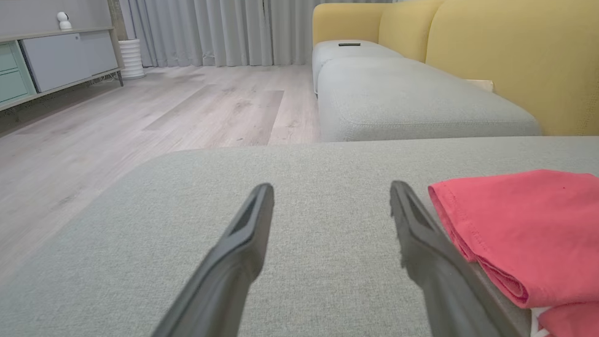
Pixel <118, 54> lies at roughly 2.815 m from the camera.
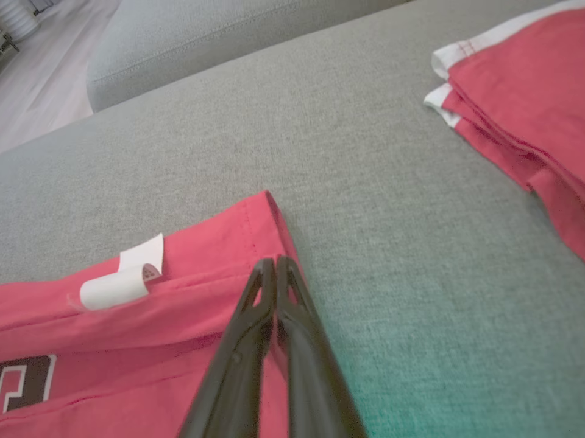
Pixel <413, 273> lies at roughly 0.132 m from the camera.
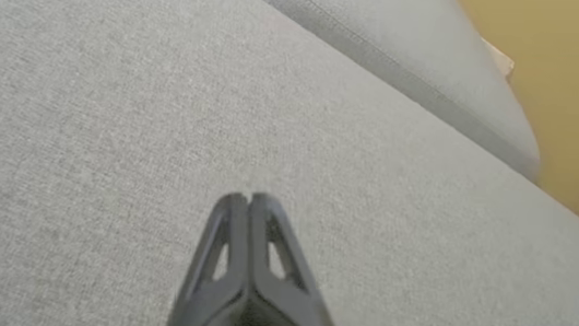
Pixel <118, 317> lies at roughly 0.181 m from the camera.
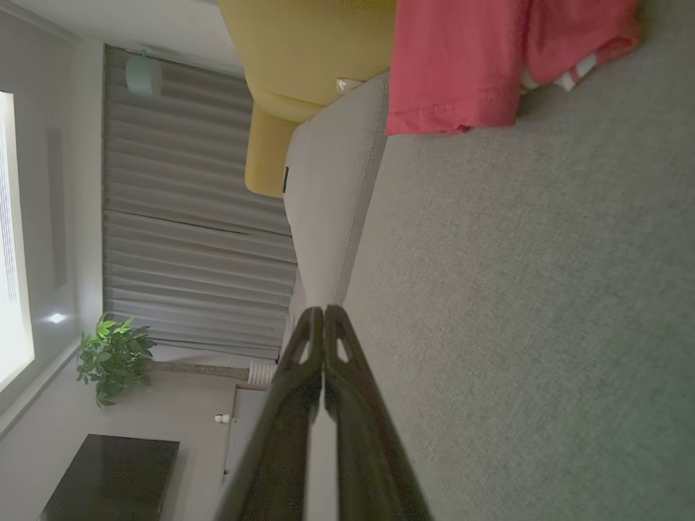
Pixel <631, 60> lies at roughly 0.141 m from the camera.
